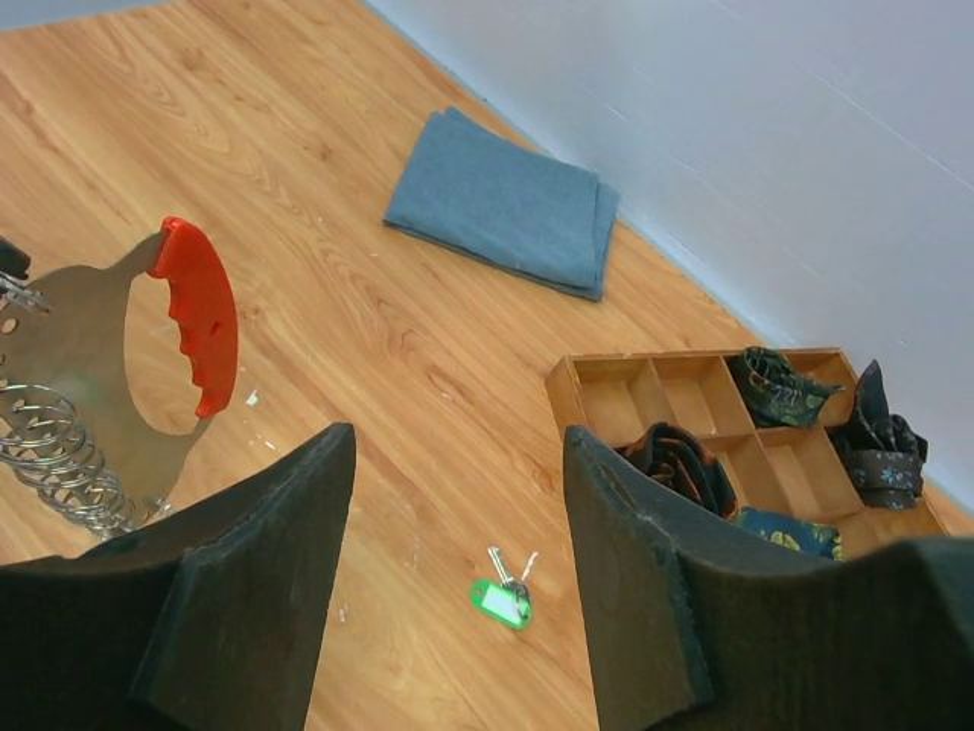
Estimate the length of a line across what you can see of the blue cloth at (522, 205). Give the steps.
Physical size ≈ 23.6 cm
Opposite edges: (408, 162), (609, 238)
Size in the image = sqrt((609 - 408)^2 + (238 - 162)^2) = 215 px
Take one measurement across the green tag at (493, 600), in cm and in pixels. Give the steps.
Physical size ≈ 4.9 cm
Opposite edges: (471, 588), (530, 620)
Size in the image = sqrt((530 - 471)^2 + (620 - 588)^2) = 67 px
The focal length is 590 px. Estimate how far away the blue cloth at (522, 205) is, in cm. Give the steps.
Distance from the camera = focal length * physical size / size in the image = 590 * 23.6 / 215 = 64.8 cm
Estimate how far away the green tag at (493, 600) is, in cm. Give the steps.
Distance from the camera = focal length * physical size / size in the image = 590 * 4.9 / 67 = 43.1 cm
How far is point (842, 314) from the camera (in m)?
0.64
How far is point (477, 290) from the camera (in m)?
0.60
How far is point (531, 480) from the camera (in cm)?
50.2
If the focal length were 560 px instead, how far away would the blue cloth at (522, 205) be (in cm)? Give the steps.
Distance from the camera = focal length * physical size / size in the image = 560 * 23.6 / 215 = 61.5 cm
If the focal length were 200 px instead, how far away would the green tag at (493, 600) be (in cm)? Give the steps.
Distance from the camera = focal length * physical size / size in the image = 200 * 4.9 / 67 = 14.6 cm
